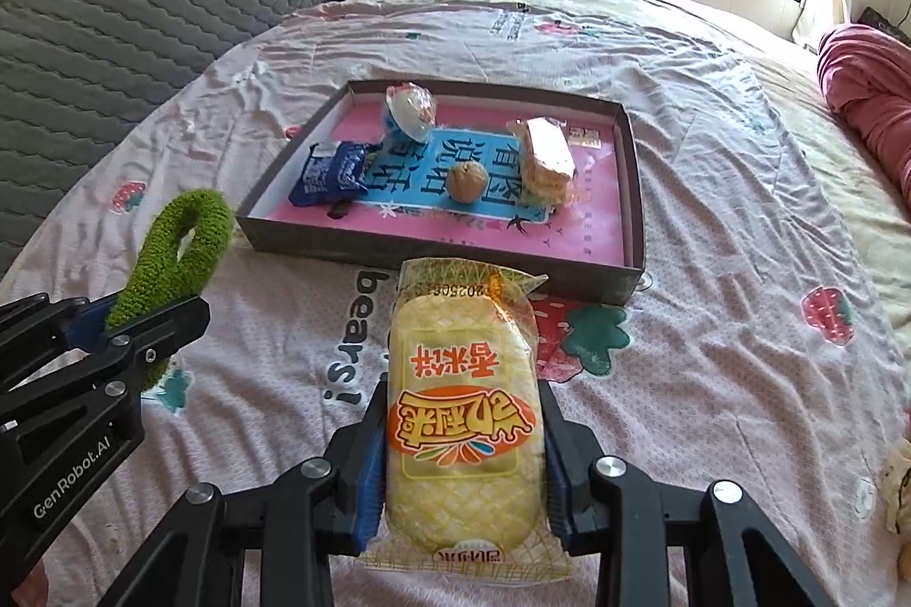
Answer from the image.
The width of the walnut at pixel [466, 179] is 32 millimeters.
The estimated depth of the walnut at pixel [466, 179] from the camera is 291 millimeters.
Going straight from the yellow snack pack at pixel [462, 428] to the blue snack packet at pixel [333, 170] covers 279 millimeters.
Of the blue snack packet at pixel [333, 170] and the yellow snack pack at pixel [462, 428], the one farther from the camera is the blue snack packet.
